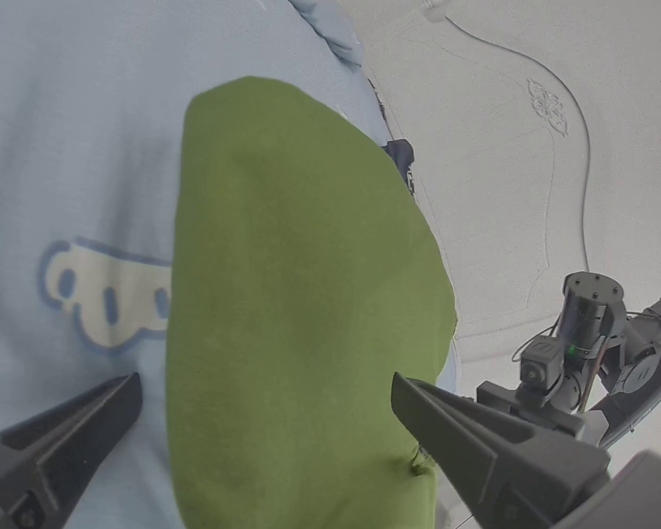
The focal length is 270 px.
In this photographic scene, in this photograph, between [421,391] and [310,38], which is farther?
[310,38]

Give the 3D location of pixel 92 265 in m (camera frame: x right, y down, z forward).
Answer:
(-0.072, 0.001, 0.064)

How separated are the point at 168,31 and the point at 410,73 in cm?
111.9

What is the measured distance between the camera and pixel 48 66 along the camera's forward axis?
5.1 cm

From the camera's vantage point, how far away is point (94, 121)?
0.227 feet

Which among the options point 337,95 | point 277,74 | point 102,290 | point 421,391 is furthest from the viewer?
point 337,95

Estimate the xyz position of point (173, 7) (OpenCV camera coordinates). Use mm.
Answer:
(-98, -180, 121)

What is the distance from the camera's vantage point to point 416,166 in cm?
92.6

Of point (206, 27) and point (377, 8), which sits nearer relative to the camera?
point (206, 27)

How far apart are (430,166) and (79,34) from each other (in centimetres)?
97.9

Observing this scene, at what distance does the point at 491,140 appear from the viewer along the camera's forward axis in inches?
31.73

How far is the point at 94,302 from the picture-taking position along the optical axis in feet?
0.205

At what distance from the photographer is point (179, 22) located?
12.4 cm

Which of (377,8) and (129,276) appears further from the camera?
(377,8)

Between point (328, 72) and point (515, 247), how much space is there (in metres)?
0.699

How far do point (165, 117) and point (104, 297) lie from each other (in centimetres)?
8.8

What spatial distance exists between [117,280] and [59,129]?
58mm

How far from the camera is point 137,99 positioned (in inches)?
3.48

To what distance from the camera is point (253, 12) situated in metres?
0.242

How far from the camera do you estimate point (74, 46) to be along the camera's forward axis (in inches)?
2.38

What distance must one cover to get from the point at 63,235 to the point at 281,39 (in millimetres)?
374

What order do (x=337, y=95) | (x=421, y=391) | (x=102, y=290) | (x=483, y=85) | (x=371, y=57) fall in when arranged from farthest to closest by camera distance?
(x=371, y=57)
(x=483, y=85)
(x=337, y=95)
(x=421, y=391)
(x=102, y=290)

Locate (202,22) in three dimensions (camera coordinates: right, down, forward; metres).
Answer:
(-0.088, -0.185, 0.147)
